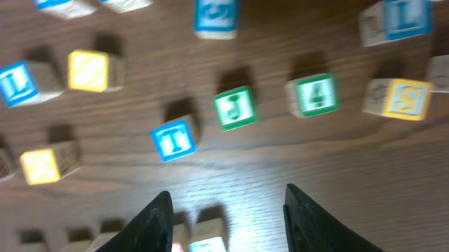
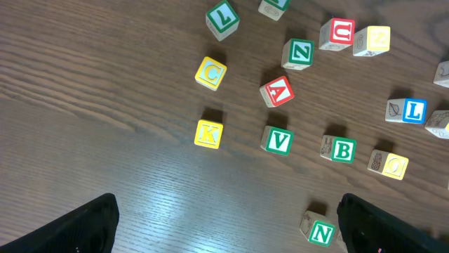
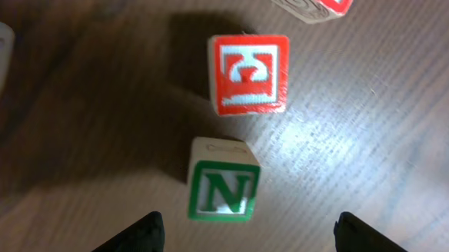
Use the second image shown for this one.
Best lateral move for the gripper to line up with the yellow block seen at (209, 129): left.
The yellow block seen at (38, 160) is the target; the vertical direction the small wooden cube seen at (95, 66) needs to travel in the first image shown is down.
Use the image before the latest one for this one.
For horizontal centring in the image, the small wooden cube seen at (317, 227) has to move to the left.
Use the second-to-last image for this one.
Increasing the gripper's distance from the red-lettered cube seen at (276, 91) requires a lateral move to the left.
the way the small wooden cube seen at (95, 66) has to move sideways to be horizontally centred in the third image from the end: right.
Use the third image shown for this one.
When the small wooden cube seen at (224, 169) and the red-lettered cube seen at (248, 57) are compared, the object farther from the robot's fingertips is the red-lettered cube.
